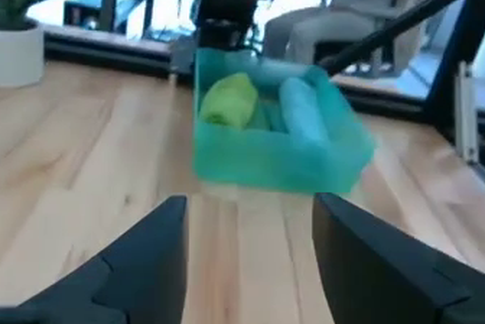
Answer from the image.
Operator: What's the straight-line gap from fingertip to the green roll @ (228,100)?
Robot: 0.429 meters
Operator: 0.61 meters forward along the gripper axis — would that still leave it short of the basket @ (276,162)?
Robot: no
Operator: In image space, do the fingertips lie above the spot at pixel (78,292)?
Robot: yes
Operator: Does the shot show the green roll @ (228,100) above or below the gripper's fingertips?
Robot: above
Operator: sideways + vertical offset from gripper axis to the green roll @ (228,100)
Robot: 0.016 meters to the right / 0.092 meters down
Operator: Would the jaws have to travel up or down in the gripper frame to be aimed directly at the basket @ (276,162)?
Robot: down
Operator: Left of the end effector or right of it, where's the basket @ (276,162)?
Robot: right
